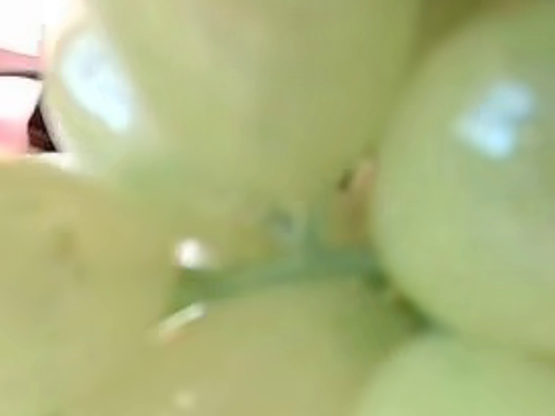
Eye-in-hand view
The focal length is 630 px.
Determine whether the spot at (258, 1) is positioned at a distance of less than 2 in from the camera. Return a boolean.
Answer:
False
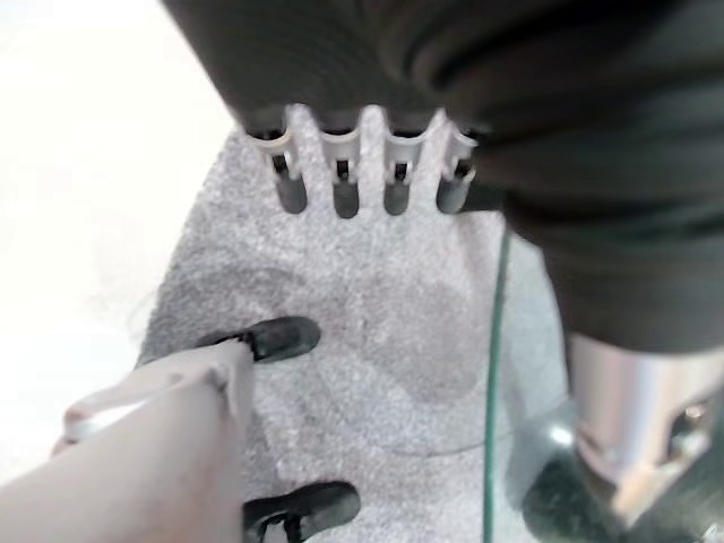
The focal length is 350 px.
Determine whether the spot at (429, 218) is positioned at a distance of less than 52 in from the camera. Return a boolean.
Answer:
True
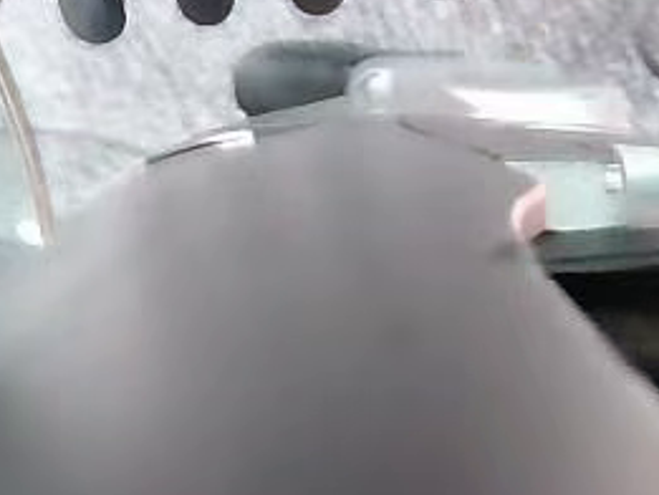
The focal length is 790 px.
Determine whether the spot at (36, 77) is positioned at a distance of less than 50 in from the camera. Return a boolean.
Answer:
True
